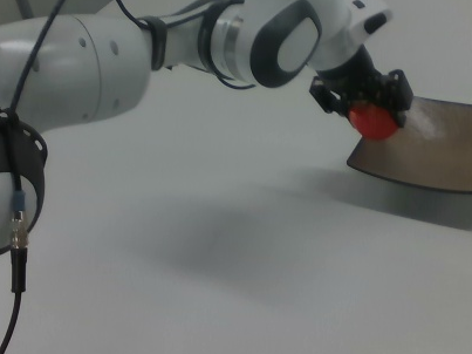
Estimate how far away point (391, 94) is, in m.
1.013
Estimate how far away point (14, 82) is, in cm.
62.6
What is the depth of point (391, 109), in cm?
100.8
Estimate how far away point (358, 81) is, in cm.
95.9
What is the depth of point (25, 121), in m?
0.638
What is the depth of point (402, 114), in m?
1.018
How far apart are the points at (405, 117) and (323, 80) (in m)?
0.148
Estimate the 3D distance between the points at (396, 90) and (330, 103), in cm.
12.3
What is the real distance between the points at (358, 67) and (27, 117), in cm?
47.7
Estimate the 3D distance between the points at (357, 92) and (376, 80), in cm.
3.2
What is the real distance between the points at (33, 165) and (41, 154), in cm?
2.8
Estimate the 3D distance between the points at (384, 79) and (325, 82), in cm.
8.2
